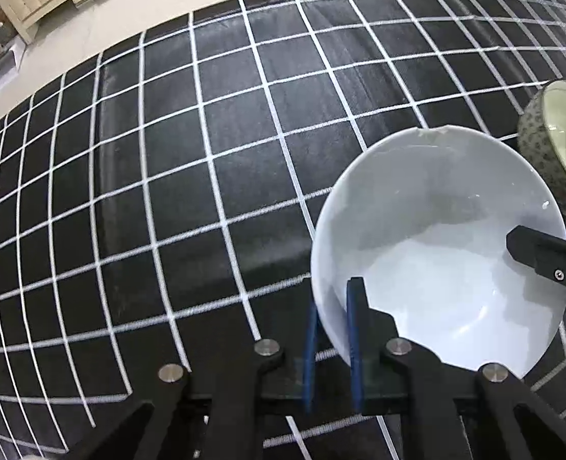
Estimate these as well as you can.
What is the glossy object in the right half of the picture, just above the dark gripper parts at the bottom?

A white bowl

What's the depth to the spot at (375, 237) in cm?

13.7 cm

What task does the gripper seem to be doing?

Handling a bowl, perhaps picking it up or moving it

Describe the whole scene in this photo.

A shiny white bowl is tilted over a black surface with a white grid pattern, with dark gripper parts reaching in from the bottom and right edges. Part of another round container with a speckled outside shows at the right edge. A pale floor and a bit of something wooden can be seen in the top left corner.

Which is at less depth: the black grid-patterned mat at (173, 168) or the white bowl at (434, 249)?

The white bowl

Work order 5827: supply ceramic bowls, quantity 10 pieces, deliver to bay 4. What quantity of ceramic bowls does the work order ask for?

10 pieces

Estimate the camera's range to the spot at (448, 344). Use cm.

12.9 cm

